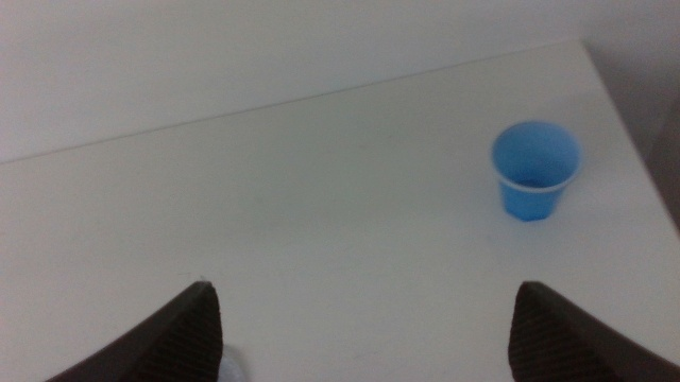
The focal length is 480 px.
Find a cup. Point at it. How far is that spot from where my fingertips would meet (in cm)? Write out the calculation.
Where the fingertips would meet: at (362, 322), depth: about 11.9 cm
Cup: at (537, 148), depth: about 41.6 cm
Ahead = object depth - fingertip depth = 41.6 - 11.9 = 29.7 cm
Right of the fingertips: about 16.9 cm
Down from the fingertips: about -7.1 cm
Straight-line distance = sqrt(ahead^2 + right^2 + down^2) = sqrt(29.7^2 + 16.9^2 + (-7.1)^2) = 34.9 cm
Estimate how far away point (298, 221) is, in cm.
50.6
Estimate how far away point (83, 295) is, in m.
0.529
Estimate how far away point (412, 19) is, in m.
0.509
